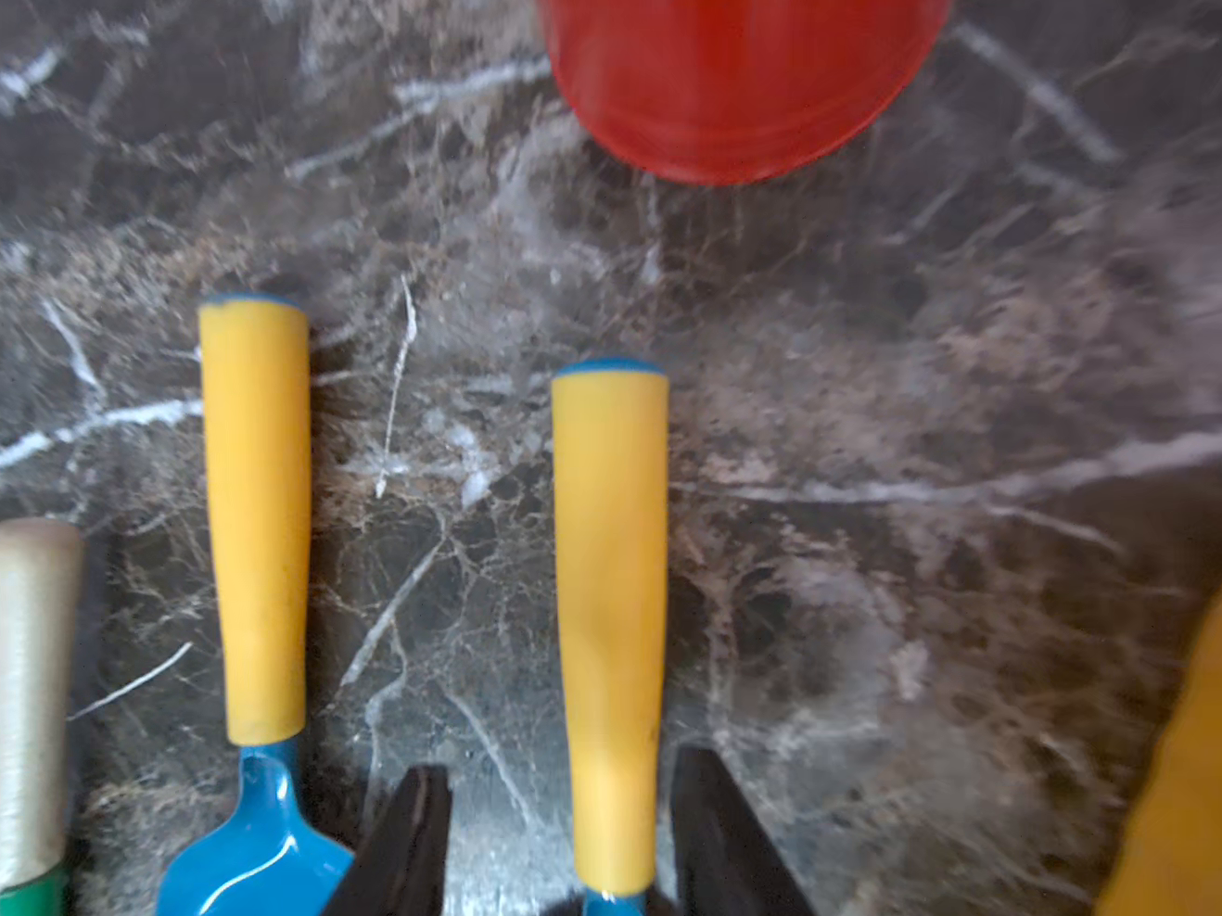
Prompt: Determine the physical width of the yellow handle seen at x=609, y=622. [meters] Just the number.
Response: 0.022

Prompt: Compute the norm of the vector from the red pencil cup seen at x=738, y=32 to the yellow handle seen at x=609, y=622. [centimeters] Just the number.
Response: 10.1

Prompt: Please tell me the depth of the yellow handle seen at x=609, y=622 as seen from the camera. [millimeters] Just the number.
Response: 127

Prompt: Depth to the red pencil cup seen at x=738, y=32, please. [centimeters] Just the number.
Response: 10.1

